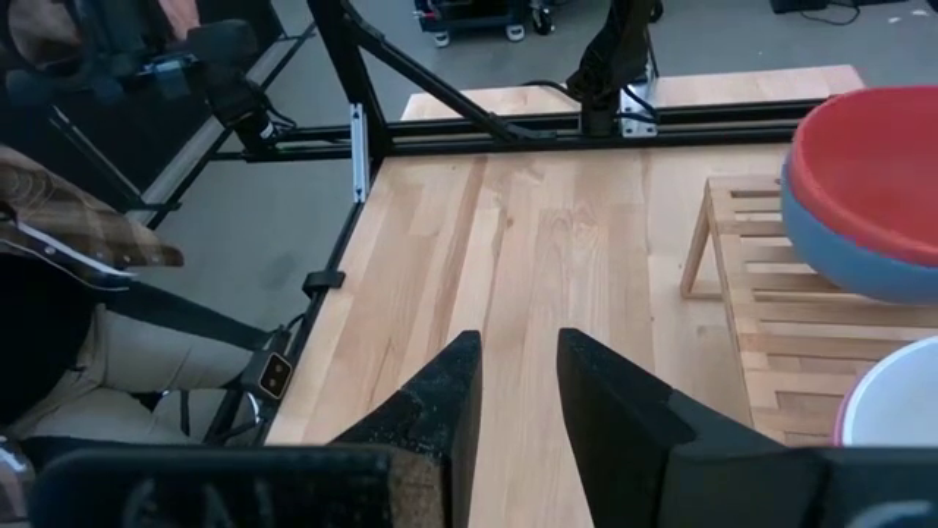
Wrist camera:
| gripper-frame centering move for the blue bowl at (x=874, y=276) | 23.3 centimeters to the right, then 4.9 centimeters down |
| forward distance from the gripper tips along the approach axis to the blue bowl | 16.7 centimeters |
